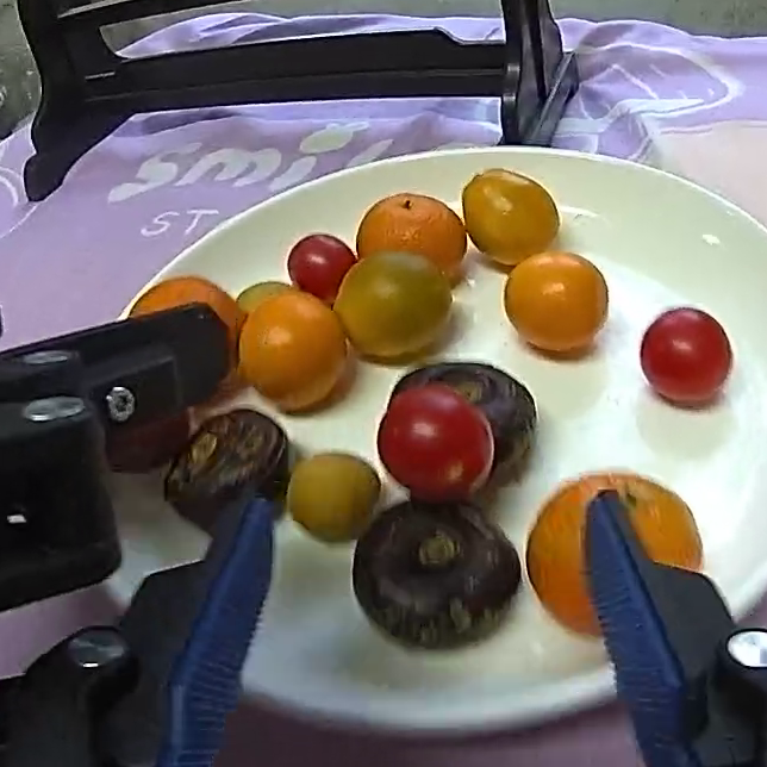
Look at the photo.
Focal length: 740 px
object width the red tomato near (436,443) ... 0.031 meters
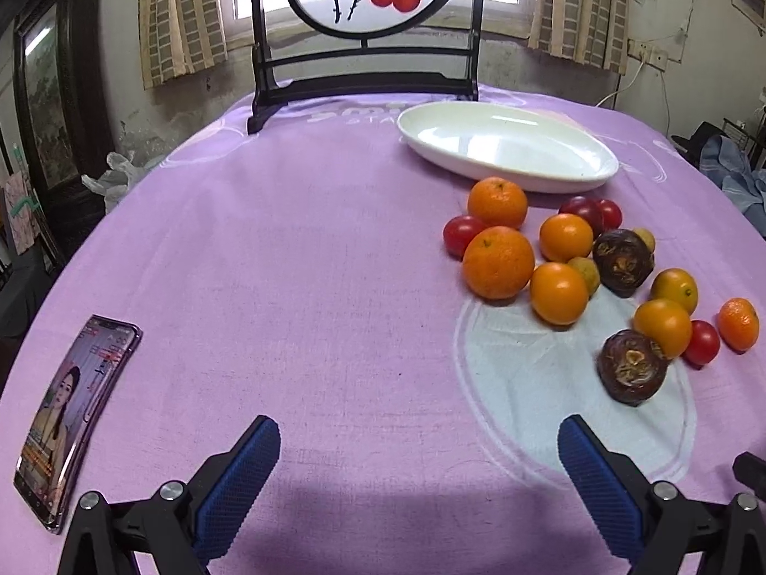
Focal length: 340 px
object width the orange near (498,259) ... 0.040 meters
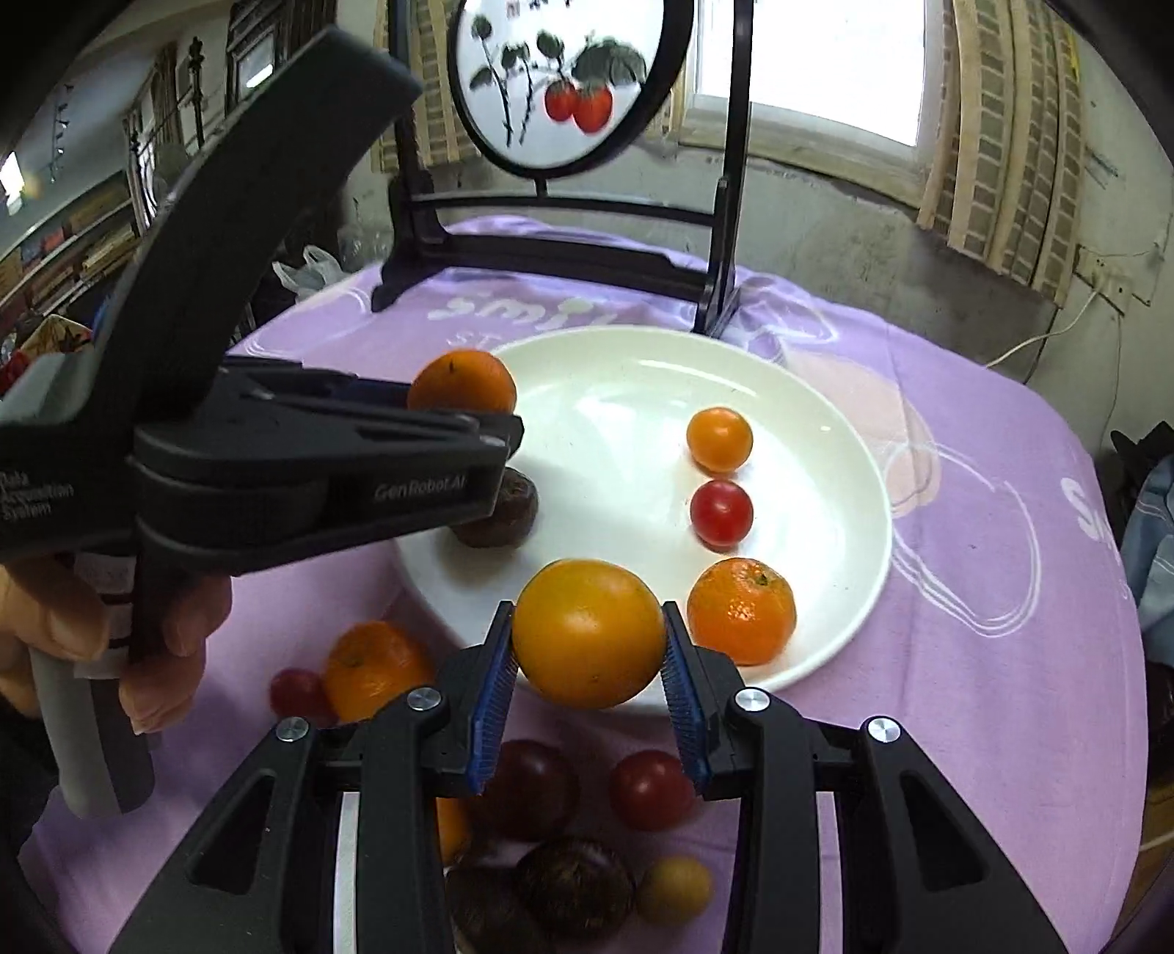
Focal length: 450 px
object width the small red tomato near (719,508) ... 0.031 meters
